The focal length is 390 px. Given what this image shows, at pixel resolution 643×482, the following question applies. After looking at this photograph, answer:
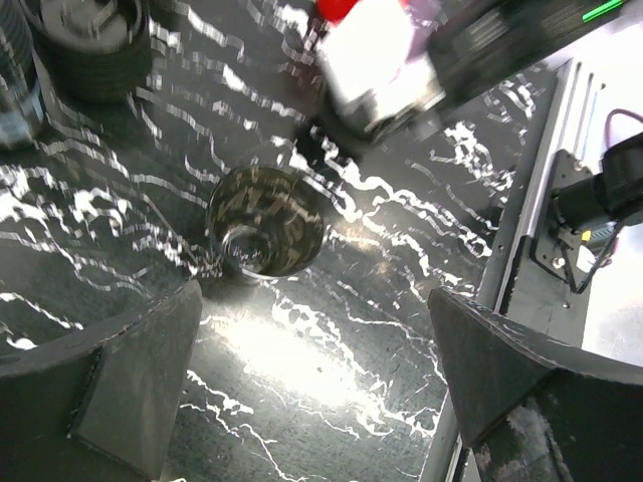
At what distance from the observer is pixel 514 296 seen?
471mm

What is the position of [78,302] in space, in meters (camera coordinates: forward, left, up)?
(0.305, 0.192, -0.046)

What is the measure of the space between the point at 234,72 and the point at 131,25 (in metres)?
0.116

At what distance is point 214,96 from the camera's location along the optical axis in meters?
0.396

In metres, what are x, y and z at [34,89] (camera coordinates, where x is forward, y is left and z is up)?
(0.277, 0.206, 0.111)

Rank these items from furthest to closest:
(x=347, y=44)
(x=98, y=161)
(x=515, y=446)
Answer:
1. (x=98, y=161)
2. (x=347, y=44)
3. (x=515, y=446)

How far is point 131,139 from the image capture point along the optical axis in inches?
13.94

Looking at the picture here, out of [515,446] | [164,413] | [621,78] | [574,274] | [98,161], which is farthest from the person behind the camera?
[621,78]

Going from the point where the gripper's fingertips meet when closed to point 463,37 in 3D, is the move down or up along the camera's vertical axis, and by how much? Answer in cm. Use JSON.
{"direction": "up", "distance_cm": 15.5}

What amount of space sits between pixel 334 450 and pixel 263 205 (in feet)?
0.748

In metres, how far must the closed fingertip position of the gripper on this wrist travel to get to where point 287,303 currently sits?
0.222

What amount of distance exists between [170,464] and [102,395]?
0.877ft

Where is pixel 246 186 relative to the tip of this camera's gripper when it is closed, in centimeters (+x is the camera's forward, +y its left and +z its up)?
(16.6, 5.9, 6.6)

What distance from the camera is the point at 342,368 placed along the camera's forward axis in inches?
14.53

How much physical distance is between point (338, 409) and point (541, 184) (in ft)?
1.367

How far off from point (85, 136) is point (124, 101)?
0.159 feet

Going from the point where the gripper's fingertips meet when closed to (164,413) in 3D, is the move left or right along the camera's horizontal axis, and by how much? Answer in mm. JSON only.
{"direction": "left", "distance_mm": 44}

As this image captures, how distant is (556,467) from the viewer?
7.4 cm

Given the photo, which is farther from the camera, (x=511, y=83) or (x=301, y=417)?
(x=511, y=83)

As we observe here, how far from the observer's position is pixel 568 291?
0.500m

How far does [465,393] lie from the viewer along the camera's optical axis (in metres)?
0.115

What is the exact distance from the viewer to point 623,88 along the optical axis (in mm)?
678

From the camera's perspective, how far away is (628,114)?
68.0cm

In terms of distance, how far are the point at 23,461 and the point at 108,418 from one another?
2.0 centimetres

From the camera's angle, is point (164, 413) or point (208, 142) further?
point (208, 142)

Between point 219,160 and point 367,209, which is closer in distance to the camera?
point 219,160

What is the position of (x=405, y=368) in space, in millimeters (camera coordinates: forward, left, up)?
(393, -83, -124)
